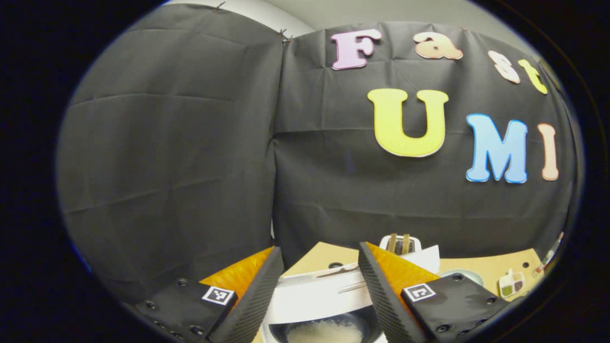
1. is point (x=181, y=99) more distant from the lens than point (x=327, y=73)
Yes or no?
No.
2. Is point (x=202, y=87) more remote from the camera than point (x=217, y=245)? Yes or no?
No.
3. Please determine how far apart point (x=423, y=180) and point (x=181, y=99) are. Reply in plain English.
Looks like 1031 mm.
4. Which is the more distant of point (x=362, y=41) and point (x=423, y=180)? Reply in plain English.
Point (x=362, y=41) is the more distant one.
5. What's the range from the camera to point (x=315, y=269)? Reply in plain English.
The depth is 602 mm.
